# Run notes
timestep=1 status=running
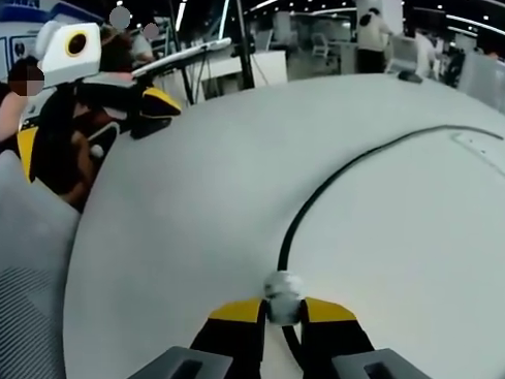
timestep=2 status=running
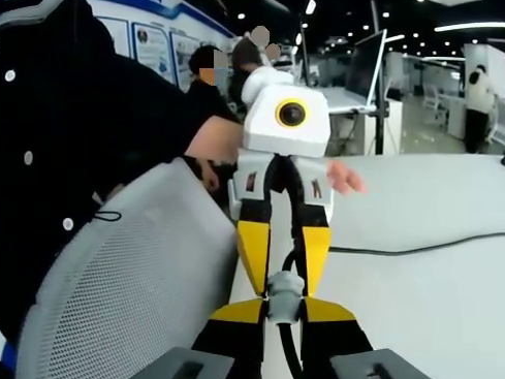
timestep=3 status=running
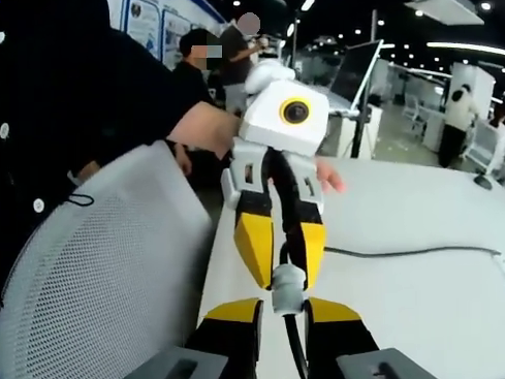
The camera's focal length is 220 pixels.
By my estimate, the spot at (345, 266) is 289 mm from the camera.
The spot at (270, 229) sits 147 mm from the camera.
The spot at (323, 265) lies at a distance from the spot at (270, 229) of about 191 mm.
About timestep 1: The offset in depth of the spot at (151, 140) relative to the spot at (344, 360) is 344 mm.
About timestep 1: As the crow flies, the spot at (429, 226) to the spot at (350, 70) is 3891 mm.
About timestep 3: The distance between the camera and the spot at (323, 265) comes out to 294 mm.
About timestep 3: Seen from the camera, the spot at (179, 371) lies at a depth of 47 mm.
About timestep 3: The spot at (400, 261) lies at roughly 282 mm from the camera.
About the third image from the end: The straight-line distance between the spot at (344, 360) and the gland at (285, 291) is 59 mm.
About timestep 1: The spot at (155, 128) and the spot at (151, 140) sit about 40 mm from each other.
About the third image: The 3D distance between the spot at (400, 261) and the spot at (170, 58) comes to 2806 mm.
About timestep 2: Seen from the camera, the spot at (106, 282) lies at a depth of 187 mm.
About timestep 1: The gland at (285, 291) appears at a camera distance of 106 mm.
